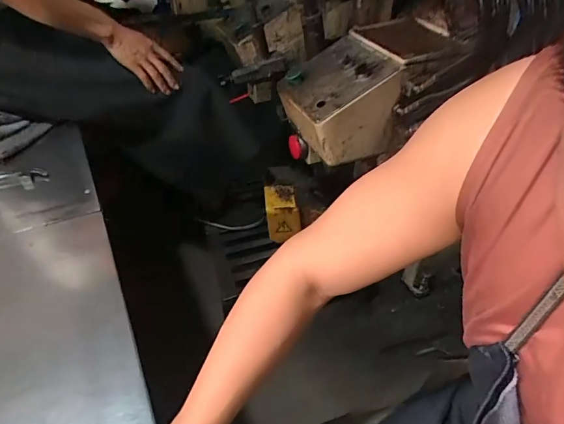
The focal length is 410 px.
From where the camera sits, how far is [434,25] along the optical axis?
3.263ft

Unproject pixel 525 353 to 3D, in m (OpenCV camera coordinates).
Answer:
(0.161, 0.094, 0.269)

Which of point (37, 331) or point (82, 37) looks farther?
point (82, 37)

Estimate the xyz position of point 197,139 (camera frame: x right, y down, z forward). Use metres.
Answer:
(-0.265, -0.225, 1.273)

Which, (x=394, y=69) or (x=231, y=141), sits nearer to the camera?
(x=394, y=69)

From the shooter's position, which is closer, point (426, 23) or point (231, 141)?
point (426, 23)

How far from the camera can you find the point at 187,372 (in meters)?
1.217

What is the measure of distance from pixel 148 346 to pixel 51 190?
59.2 cm

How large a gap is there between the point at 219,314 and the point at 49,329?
73.4cm

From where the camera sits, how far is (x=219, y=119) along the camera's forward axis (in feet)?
4.128

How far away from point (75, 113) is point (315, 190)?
0.730 meters

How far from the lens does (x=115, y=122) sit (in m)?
1.121

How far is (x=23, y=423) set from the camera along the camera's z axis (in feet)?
1.519

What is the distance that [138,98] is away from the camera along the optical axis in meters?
1.079

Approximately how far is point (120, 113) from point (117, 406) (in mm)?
834

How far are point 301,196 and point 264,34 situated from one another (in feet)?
1.658

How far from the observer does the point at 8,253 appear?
65.9 centimetres

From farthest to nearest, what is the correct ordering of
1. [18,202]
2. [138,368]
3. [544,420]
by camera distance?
[18,202] > [138,368] > [544,420]

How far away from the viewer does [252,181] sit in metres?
1.462

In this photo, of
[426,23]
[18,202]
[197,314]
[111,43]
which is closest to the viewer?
[18,202]

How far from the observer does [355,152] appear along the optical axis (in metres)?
0.951

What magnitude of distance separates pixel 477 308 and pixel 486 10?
491 mm

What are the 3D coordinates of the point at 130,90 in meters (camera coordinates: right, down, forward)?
(-0.391, -0.312, 1.052)
